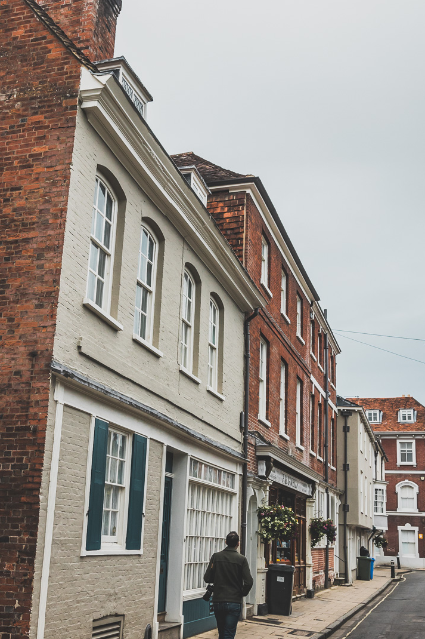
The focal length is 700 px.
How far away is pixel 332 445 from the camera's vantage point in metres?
29.6

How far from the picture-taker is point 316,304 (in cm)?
2528

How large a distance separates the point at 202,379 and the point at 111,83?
6.06 meters

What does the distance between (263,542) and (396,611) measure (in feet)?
21.1

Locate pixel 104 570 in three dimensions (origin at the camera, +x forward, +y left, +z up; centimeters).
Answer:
(857, 135, -312)

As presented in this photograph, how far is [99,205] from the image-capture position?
927 centimetres

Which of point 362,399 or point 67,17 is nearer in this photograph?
point 67,17

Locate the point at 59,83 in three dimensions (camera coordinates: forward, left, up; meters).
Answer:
(8.75, 1.93, 2.95)

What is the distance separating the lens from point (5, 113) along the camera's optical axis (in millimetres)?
8904

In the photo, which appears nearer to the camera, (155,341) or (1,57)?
(1,57)

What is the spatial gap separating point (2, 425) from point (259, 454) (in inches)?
373

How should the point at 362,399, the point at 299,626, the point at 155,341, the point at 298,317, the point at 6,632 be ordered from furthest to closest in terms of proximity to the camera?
1. the point at 362,399
2. the point at 298,317
3. the point at 299,626
4. the point at 155,341
5. the point at 6,632

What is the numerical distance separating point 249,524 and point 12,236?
32.1ft

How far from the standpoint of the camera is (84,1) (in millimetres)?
11735

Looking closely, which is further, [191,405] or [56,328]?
[191,405]

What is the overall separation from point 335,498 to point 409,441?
101ft

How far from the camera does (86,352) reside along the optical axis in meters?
8.39

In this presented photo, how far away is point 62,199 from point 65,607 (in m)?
4.63

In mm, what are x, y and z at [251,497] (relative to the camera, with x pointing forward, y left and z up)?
(15853, -898, -4052)

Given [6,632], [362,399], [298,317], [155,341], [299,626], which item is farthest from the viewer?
[362,399]

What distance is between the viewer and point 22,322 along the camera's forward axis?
7883 millimetres

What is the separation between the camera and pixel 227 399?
1454 centimetres

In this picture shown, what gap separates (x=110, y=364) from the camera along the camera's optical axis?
9.02m
